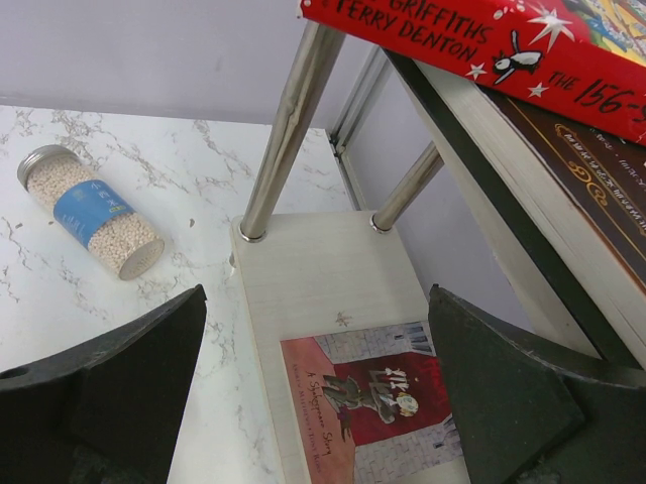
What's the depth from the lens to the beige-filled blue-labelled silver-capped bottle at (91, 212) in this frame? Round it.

Roughly 37 cm

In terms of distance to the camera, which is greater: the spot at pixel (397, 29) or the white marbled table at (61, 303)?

The white marbled table at (61, 303)

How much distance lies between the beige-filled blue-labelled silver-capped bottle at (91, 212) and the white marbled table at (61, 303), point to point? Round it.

Roughly 9 cm

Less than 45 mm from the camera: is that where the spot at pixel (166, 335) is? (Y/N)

N

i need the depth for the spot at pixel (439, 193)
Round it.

Roughly 49 cm

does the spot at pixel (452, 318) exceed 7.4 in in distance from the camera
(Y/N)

N

